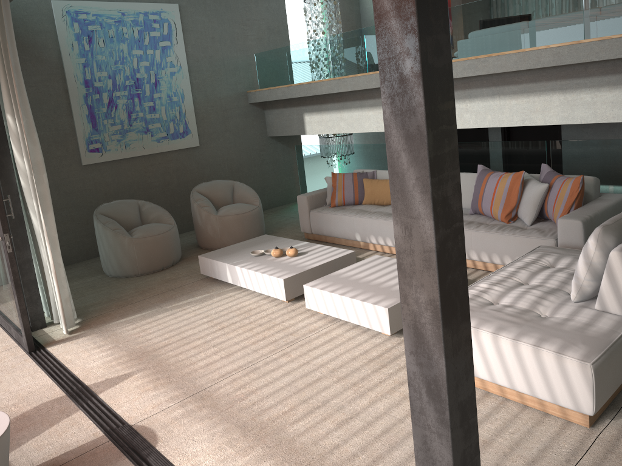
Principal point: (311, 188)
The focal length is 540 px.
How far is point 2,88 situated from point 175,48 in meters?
3.48

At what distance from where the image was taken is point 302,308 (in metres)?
4.55

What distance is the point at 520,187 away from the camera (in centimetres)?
493

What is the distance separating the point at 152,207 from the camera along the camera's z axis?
262 inches

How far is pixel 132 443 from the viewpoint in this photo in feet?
9.63

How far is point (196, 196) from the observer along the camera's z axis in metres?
6.94

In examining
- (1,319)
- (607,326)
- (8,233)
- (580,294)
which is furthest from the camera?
(1,319)

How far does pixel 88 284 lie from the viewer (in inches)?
234

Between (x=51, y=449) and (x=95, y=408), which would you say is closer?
(x=51, y=449)

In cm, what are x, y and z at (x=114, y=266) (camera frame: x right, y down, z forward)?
(-220, 88, 601)

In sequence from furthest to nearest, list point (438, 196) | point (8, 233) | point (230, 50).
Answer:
point (230, 50), point (8, 233), point (438, 196)

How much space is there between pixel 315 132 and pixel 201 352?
4.61m

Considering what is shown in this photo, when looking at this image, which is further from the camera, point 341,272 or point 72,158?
point 72,158

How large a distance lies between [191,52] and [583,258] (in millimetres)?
6319

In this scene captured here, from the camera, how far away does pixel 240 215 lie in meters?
6.72

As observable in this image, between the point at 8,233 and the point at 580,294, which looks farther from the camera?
the point at 8,233

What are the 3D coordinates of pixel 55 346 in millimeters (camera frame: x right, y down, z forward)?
(-2081, 1290, 4373)

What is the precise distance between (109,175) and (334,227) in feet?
10.4

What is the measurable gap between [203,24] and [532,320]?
657cm

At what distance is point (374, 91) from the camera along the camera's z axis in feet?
22.9

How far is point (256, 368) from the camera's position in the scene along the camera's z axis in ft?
11.9

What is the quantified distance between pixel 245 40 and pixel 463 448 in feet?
25.8

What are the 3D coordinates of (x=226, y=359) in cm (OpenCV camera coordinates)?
(-59, 121, 379)
